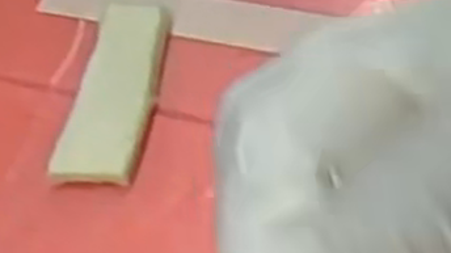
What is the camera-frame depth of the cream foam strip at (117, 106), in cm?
34.3
